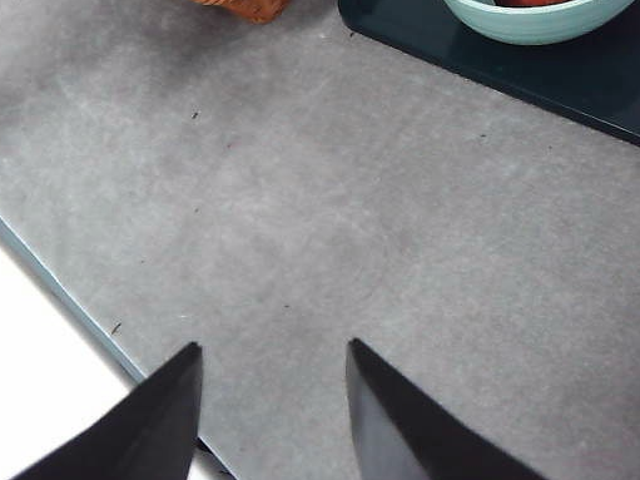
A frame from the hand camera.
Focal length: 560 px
### Is it an upward or downward move in the gripper's image to point at the dark tray at (600,78)?
up

### How far back from the lens is the dark tray at (600,78)?
~29.5cm

### Is the dark tray at (600,78) located on the left relative to the gripper in this image? Reply YES or NO.
NO

